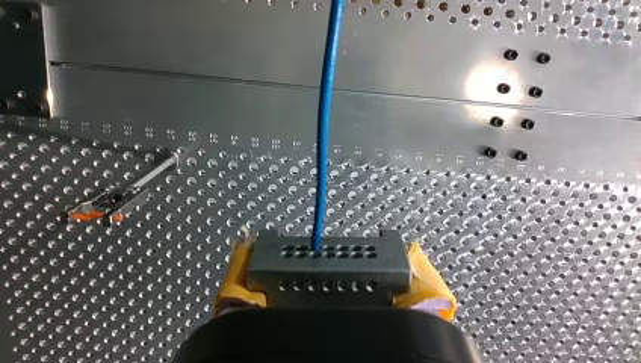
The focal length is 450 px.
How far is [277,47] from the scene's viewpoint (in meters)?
0.411

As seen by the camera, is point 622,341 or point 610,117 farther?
point 622,341

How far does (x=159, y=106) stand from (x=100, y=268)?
0.184 meters

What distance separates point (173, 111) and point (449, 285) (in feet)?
1.090

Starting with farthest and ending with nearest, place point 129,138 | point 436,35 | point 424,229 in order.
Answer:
point 424,229 → point 129,138 → point 436,35

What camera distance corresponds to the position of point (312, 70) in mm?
417

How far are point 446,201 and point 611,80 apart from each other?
0.606ft

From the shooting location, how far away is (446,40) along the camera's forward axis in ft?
1.345

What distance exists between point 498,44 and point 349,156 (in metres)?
0.167

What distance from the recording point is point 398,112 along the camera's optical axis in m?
0.430

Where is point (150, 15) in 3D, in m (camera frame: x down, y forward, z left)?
(-0.157, 0.403, 0.152)

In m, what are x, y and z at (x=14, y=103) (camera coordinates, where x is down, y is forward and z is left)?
(-0.084, 0.421, 0.284)

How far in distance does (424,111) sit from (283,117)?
13.3 centimetres

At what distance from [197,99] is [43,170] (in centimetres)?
16.9

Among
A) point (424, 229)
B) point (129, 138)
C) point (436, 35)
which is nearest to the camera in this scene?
point (436, 35)

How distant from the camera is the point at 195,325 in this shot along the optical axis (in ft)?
1.639

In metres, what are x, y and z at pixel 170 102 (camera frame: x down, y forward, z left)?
(-0.086, 0.425, 0.142)

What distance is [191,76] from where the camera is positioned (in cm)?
42.2

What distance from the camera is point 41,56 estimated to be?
0.409 metres

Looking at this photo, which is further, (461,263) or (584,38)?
(461,263)

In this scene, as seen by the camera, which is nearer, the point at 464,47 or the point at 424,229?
the point at 464,47

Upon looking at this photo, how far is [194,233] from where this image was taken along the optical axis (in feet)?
1.528

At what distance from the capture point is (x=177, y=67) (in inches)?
16.37
